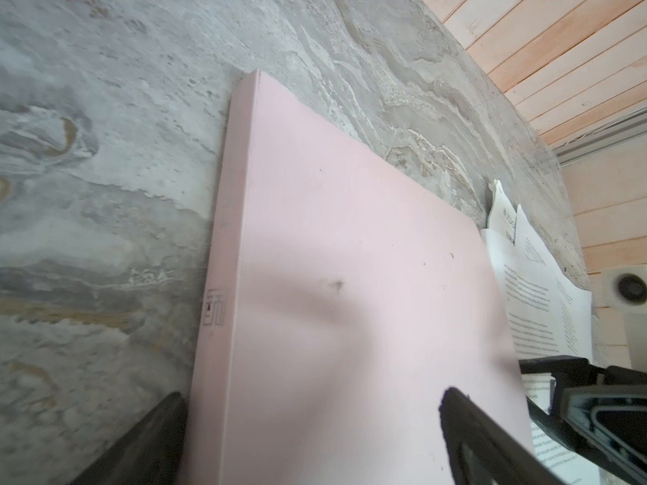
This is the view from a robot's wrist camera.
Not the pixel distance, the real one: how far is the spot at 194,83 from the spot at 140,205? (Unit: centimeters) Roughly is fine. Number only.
6
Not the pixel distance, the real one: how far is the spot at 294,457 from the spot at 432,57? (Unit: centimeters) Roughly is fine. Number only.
37
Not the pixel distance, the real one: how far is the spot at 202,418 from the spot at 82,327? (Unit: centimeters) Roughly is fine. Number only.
5
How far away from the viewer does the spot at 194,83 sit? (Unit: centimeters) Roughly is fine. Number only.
13
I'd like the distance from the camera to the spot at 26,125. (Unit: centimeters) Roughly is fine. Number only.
9
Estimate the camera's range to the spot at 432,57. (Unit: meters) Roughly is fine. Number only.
0.31
